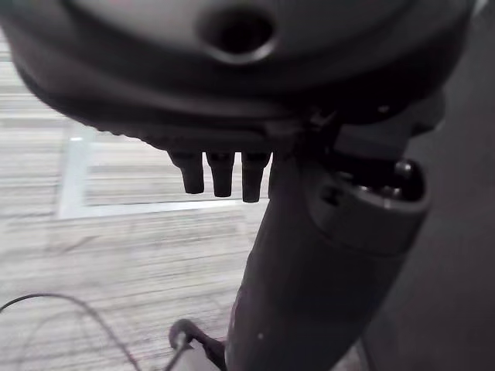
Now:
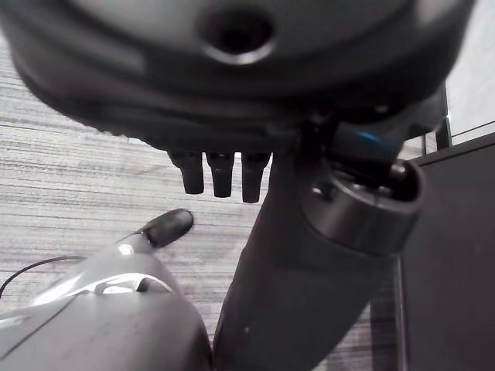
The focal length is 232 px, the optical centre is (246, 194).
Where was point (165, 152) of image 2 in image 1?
moved
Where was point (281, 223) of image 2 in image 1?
[375, 307]
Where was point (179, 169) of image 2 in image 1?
moved
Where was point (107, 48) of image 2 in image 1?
on the gripper
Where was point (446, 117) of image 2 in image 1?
out of view
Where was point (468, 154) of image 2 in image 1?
out of view
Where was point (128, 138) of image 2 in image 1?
moved
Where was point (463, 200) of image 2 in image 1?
out of view
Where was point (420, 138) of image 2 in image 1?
out of view
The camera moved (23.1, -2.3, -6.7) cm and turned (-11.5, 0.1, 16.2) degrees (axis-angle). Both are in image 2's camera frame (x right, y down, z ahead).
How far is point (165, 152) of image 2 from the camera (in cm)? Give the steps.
Match in image 1: it moved, so can't triangulate
Depth by eye ≈ 5.5 cm
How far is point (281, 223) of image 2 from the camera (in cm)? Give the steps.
Match in image 1: (375, 307)
Lens distortion: small
With the camera's turn undone = (375, 307) rotated by (11.5, -0.1, -16.2) degrees = (386, 217)
Disparity in x = 386 − 281 = 105 px
Pixels from centre = 386 − 246 = 140 px
Depth = (focal length × move right − pixels from centre × move ahead) ÷ disparity = (232 × 23.1 − 140 × (-6.7)) ÷ 105 = (5359.2 − (-938)) ÷ 105 = 6297.2 ÷ 105 = 60.0 cm
